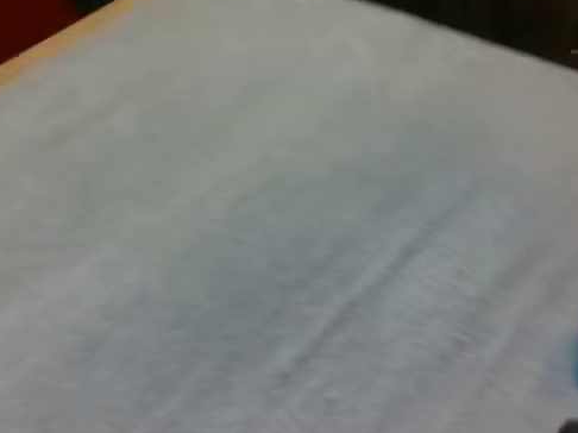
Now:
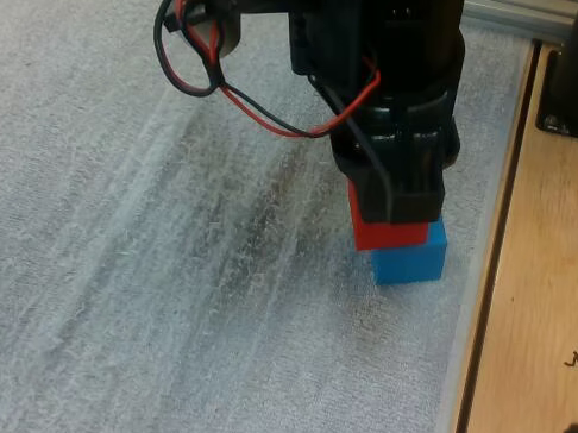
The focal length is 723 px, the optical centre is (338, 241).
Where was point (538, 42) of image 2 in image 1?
out of view
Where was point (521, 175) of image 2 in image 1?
out of view
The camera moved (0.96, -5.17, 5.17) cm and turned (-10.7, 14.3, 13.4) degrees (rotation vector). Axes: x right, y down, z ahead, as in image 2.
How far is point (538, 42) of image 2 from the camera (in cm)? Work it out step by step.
In image 1: out of view, so can't triangulate
Estimated depth ≈ 54.8 cm
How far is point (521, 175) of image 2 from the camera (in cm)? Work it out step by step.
In image 1: out of view, so can't triangulate
Estimated depth ≈ 48.8 cm
